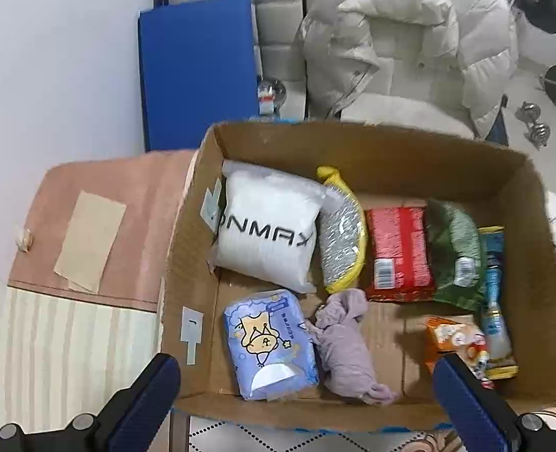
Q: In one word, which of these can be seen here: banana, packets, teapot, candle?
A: Packets
Q: Estimate the camera's range to the purple cloth near (x=349, y=352). Report lengths in centimeters.
A: 24.2 cm
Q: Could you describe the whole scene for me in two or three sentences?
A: An open cardboard box holds an assortment of colourful packets and a crumpled purplish-grey cloth item. Around it are a flat blue panel, a padded pale grey item, and striped and brownish surfaces. Dark gripper fingers reach in from the lower corners.
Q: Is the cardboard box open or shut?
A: The cardboard box is open at the top.
Q: need distance the white pillow pack near (x=268, y=235) to the green bag near (x=453, y=250)
Report lengths in centimeters.
A: 17.5 cm
Q: Find the depth of the white pillow pack near (x=268, y=235). Report lengths in centimeters.
A: 27.2 cm
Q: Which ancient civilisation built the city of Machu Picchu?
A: Machu Picchu was built by the Inca.
